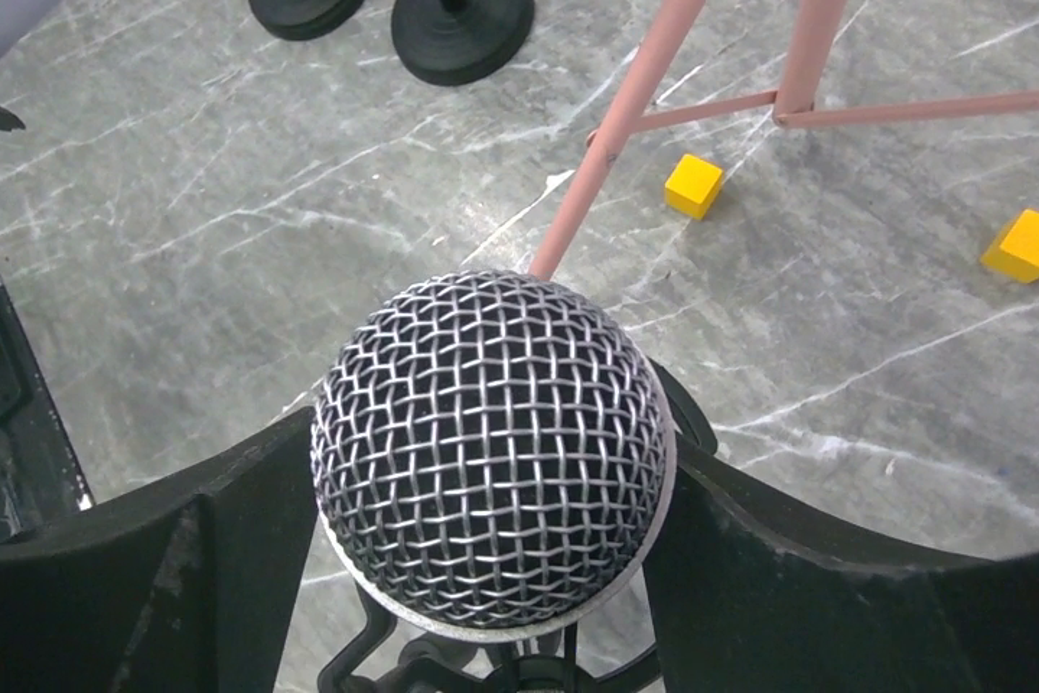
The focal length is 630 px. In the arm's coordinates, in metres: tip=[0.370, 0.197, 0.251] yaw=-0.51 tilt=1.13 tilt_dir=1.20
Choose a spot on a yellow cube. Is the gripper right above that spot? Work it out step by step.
Yellow cube: pixel (1026, 251)
Where the gripper would land: (472, 422)
Error right in the picture ≈ 0.223 m
Error up in the picture ≈ 0.104 m
Picture right, in the arm's axes = (cos(yaw), sin(yaw)) = (cos(-0.51), sin(-0.51)) = (0.873, -0.488)
Picture up, in the arm's axes = (-sin(yaw), cos(yaw)) = (0.488, 0.873)
Move = error right * picture right + error up * picture up = 0.223 * (0.873, -0.488) + 0.104 * (0.488, 0.873) = (0.245, -0.018) m
Goal = tip + move = (0.370, 0.197) + (0.245, -0.018) = (0.615, 0.179) m
Length of the move = sqrt(0.245^2 + (-0.018)^2) = 0.246 m
Lined up (within 0.02 m)? 0.246 >= 0.02, so no
